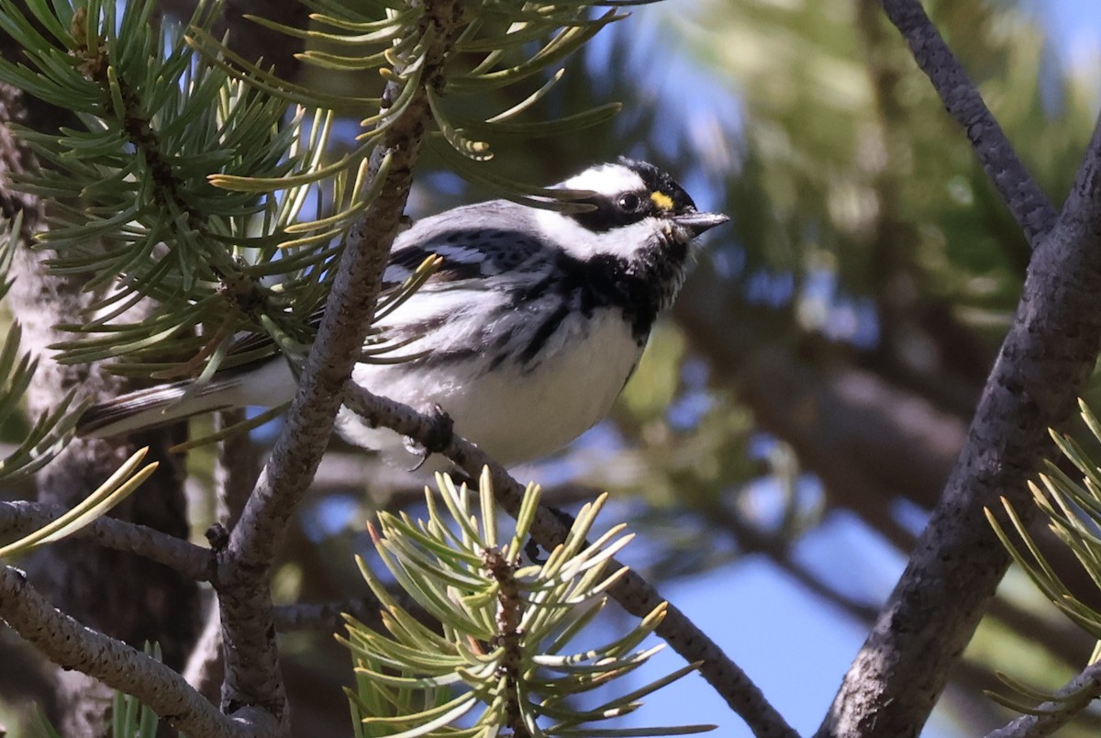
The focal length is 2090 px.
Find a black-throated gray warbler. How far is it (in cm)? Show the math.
Location: (496, 318)
Opposite edges: (83, 431), (726, 220)
Apparent size = √((726 - 83)² + (431 - 220)²) = 677 px
True size ≈ 11.7 cm
Distance from the camera = focal length · true size / apparent size = 2090 · 11.7 / 677 = 36.1 cm
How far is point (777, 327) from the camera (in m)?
0.407
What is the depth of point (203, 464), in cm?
40.0
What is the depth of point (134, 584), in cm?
31.7
